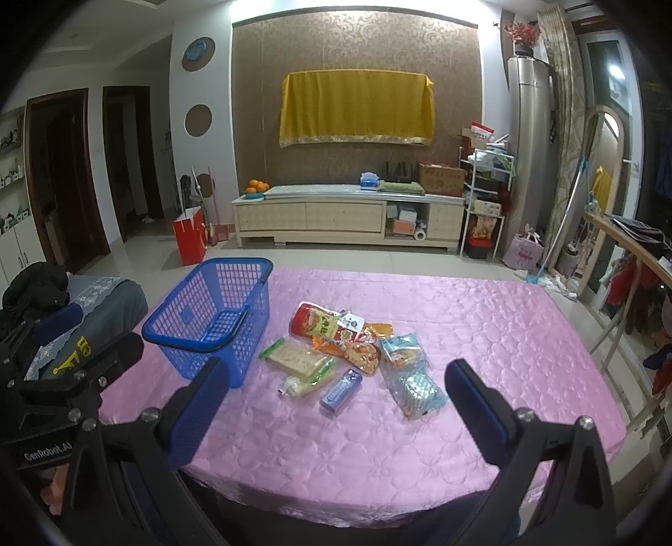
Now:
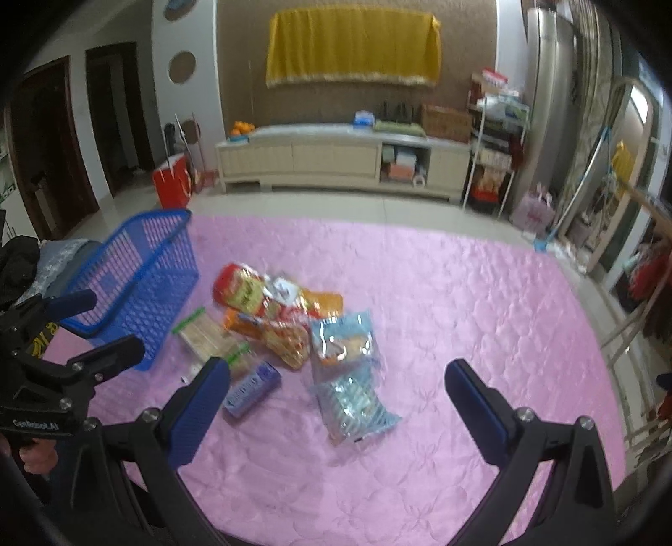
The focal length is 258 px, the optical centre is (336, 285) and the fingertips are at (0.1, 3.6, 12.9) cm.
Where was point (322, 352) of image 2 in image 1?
[391, 358]
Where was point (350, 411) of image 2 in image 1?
[419, 391]
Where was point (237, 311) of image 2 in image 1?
[316, 338]
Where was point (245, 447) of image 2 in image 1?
[344, 432]
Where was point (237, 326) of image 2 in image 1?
[322, 347]
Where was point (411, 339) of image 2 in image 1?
[444, 350]
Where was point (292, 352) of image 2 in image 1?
[367, 362]
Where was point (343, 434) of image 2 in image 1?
[414, 410]
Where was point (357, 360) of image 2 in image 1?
[415, 361]
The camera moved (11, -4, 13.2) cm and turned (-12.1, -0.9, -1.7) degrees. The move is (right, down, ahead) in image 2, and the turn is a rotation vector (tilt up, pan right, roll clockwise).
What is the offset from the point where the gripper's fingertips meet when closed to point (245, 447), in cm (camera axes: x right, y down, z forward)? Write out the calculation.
Match in image 1: (344, 432)
Lens distortion: too large to triangulate
Depth ~ 22.7 cm
Right of the camera ~ -9.9 cm
Down from the camera ~ 17.6 cm
Offset = (right, down, depth) - fingertips = (-9.9, 17.6, 22.7) - (0.1, 3.6, 12.9) = (-10.0, 14.0, 9.8) cm
Would closing now pinch that exact spot? no
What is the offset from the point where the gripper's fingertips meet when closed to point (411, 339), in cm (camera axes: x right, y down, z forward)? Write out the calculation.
Match in image 1: (444, 350)
Lens distortion: too large to triangulate
Depth ~ 33.0 cm
Right of the camera ~ 10.1 cm
Down from the camera ~ 7.3 cm
Offset = (right, down, depth) - fingertips = (10.1, 7.3, 33.0) - (0.1, 3.6, 12.9) = (10.0, 3.7, 20.1) cm
Would closing now pinch that exact spot? no
